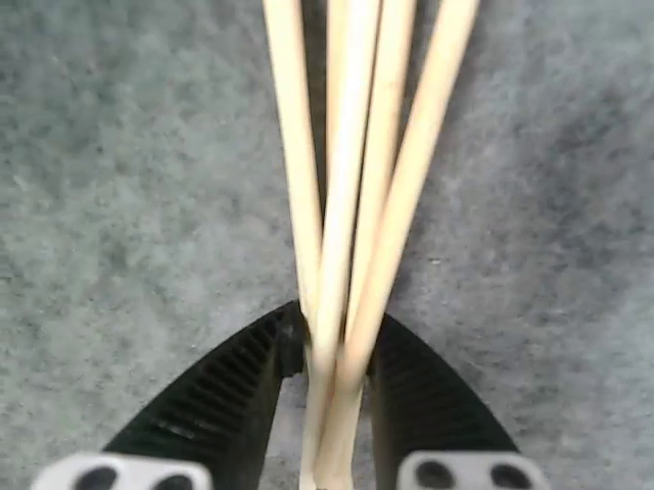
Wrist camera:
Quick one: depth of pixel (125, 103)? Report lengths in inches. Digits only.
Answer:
3.9
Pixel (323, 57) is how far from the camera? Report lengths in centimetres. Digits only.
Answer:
9.0
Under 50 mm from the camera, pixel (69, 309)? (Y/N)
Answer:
N
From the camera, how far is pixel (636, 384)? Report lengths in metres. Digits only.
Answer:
0.124
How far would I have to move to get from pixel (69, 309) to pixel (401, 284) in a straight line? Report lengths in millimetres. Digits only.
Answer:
92
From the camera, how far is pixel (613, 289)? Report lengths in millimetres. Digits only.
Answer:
111
